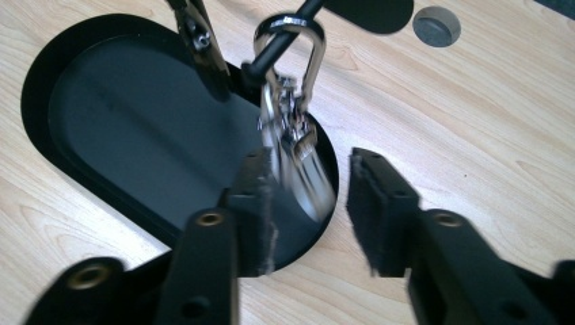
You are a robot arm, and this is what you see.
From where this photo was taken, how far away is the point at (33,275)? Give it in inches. 9.9 inches
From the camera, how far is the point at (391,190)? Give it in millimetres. 76 millimetres
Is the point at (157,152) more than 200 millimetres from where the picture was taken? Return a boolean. True
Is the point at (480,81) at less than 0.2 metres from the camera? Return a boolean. False
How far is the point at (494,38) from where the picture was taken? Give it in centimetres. 30.2 centimetres
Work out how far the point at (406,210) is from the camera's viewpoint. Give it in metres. 0.074 metres
